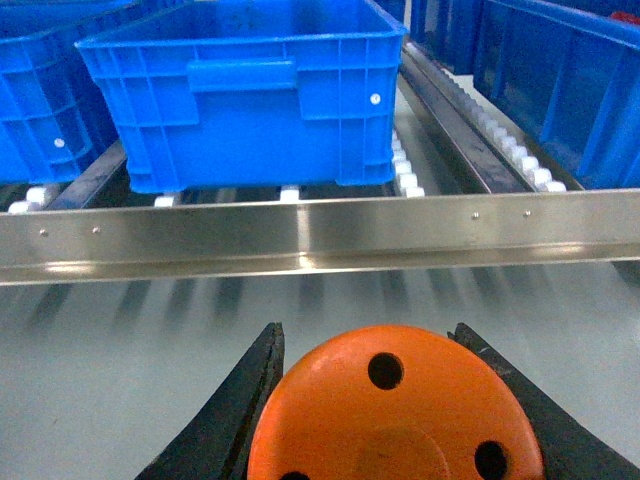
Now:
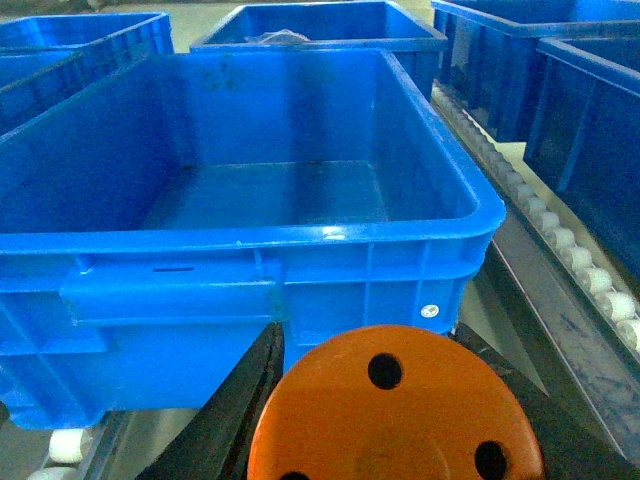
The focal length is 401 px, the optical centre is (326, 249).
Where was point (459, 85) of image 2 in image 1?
[431, 41]
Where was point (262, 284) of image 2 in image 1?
[287, 63]
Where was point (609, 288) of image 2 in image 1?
[513, 144]
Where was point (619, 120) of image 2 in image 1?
[522, 34]
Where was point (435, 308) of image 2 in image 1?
[378, 96]
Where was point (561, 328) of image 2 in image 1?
[471, 152]
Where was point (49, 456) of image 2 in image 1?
[155, 210]
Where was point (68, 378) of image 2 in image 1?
[172, 150]
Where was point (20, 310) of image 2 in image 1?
[158, 91]
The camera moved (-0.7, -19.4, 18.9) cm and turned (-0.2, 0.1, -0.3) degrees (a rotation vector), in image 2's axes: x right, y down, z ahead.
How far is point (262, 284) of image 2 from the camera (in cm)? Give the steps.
Same point in image 1: (287, 63)
Lens distortion: small
Corrected for the turn = (287, 63) rotated by (0.2, -0.1, 0.3) degrees = (287, 61)
Disparity in y = 61 - 284 = -223 px
Pixels from centre = 61 - 249 = -188 px
Depth = (focal length * move down - pixels from centre * move ahead) / disparity = (401 * (-19.4) - (-188) * 18.9) / (-223) = (-7779.4 - (-3553.2)) / (-223) = -4226.2 / (-223) = 19.0 cm
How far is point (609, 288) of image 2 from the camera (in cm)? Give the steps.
Same point in image 1: (513, 144)
Lens distortion: small
Corrected for the turn = (513, 144) rotated by (0.2, -0.1, 0.3) degrees = (513, 144)
Disparity in y = 144 - 288 = -144 px
Pixels from centre = 144 - 249 = -105 px
Depth = (focal length * move down - pixels from centre * move ahead) / disparity = (401 * (-19.4) - (-105) * 18.9) / (-144) = (-7779.4 - (-1984.5)) / (-144) = -5794.9 / (-144) = 40.2 cm
